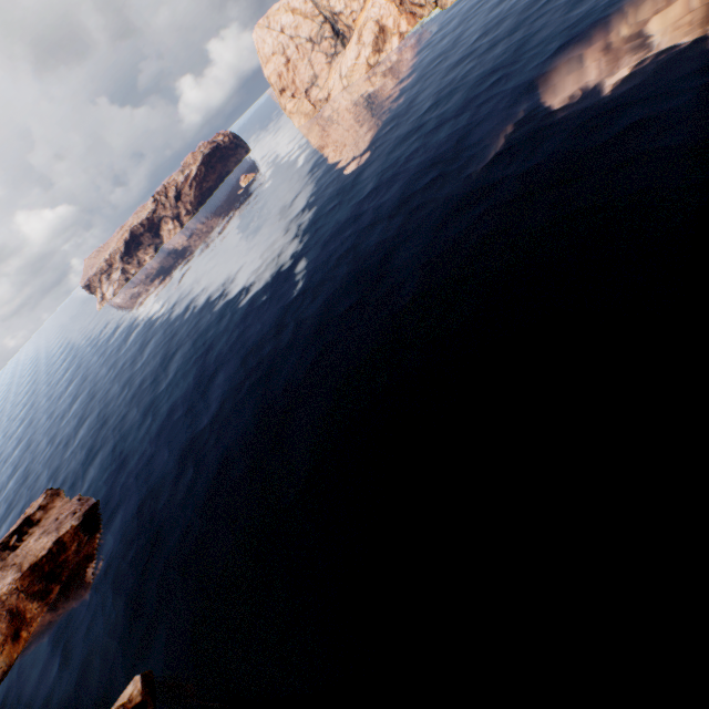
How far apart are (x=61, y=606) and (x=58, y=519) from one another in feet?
44.2

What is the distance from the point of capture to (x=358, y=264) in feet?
140

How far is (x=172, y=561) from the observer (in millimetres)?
31922

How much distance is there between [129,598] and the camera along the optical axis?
32.4 m

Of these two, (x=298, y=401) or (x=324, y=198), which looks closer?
(x=298, y=401)

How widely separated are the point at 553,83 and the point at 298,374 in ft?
142

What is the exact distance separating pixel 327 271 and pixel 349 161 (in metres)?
33.8

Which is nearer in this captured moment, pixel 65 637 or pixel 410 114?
pixel 65 637

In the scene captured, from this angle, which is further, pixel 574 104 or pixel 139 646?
pixel 574 104

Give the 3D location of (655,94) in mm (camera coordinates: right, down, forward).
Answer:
(24949, -21549, 29406)

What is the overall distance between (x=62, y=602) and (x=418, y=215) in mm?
58451

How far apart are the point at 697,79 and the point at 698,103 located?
3.49m

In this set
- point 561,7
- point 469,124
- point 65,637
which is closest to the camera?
point 65,637

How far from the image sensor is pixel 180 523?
34.4 m

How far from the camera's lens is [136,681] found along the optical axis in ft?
77.0

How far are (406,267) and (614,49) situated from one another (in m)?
31.3

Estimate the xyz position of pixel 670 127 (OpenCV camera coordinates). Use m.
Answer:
(23.62, -16.92, 26.47)

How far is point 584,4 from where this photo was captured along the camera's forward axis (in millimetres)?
46562

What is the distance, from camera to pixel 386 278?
37500mm

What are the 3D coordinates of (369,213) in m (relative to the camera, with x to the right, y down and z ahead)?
(2.07, -19.57, 49.12)

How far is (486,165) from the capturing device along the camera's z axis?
38406mm

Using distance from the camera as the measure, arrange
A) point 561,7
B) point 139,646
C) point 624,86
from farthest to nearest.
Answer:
point 561,7
point 624,86
point 139,646

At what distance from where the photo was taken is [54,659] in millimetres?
33812
